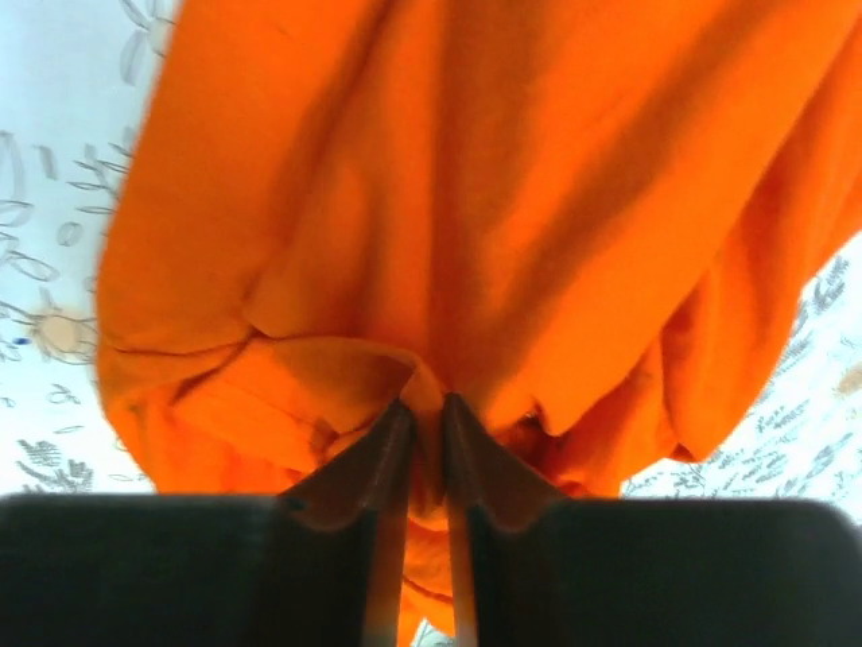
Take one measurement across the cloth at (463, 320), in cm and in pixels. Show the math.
Actual size ≈ 20.1 cm
Edges: (98, 320), (792, 320)
Size in the image = 792 - 98 = 694 px
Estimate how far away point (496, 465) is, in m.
0.088
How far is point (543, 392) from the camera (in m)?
0.139
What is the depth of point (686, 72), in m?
0.112
